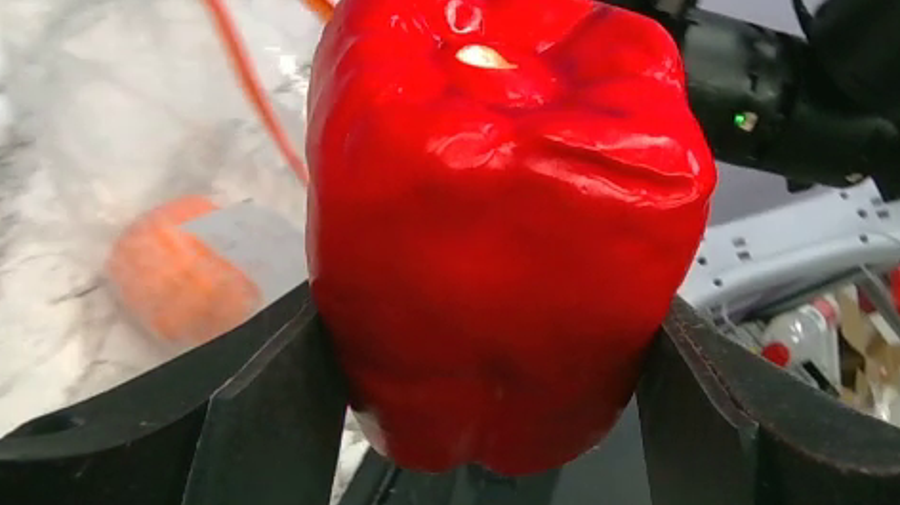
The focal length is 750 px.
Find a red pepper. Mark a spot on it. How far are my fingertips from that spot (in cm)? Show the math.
Where the fingertips would meet: pixel (489, 297), depth: about 14.9 cm
Red pepper: pixel (513, 170), depth: about 10.1 cm
Forward = object depth - fingertip depth = 10.1 - 14.9 = -4.8 cm
Right of the fingertips: about 0.5 cm
Down from the fingertips: about -2.3 cm
Distance = sqrt(forward^2 + right^2 + down^2) = sqrt((-4.8)^2 + 0.5^2 + (-2.3)^2) = 5.3 cm
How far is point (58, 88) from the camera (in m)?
0.44
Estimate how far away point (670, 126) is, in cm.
10.7
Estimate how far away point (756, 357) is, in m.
0.10
